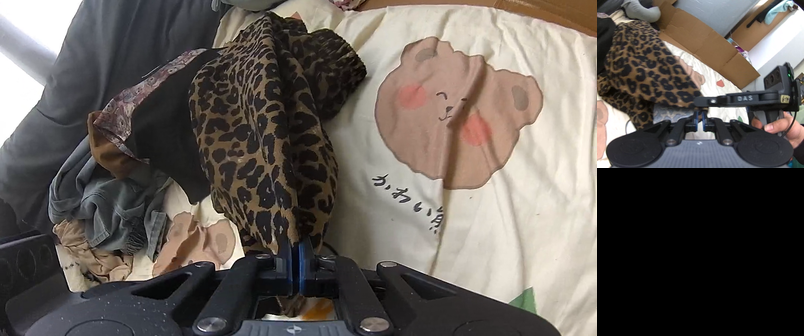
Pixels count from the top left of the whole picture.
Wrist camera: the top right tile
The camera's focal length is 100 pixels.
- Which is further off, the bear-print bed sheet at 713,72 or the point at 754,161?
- the bear-print bed sheet at 713,72
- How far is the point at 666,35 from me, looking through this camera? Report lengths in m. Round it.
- about 0.62 meters
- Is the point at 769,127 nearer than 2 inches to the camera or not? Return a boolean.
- false
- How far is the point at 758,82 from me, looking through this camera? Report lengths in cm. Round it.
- about 63 centimeters
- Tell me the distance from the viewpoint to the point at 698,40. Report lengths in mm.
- about 607 millimeters
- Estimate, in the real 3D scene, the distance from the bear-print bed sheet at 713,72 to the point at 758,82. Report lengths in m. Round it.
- about 0.35 meters
